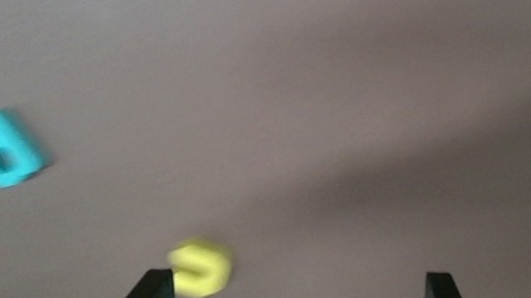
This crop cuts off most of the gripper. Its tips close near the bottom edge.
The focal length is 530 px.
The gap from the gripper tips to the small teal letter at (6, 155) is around 15.7 cm.
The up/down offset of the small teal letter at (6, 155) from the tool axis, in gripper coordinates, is 2.7 cm up.
